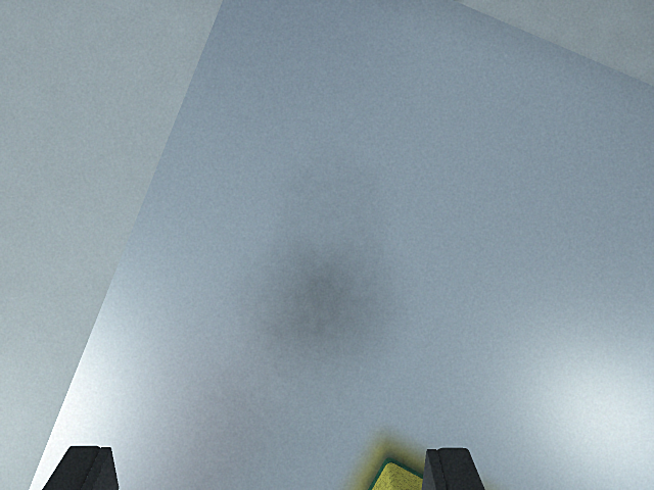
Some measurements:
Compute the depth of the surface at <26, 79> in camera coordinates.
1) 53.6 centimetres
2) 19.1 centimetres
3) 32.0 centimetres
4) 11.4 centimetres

3)

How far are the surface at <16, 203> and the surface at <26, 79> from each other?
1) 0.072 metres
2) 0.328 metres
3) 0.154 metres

1)

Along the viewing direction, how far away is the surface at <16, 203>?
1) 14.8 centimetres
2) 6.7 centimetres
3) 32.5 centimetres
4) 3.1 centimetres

3)

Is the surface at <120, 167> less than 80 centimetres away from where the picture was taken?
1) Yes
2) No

1)

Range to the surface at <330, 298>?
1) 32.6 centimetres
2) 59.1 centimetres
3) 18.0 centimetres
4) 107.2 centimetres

1)

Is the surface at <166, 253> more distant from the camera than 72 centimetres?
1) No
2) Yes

1)

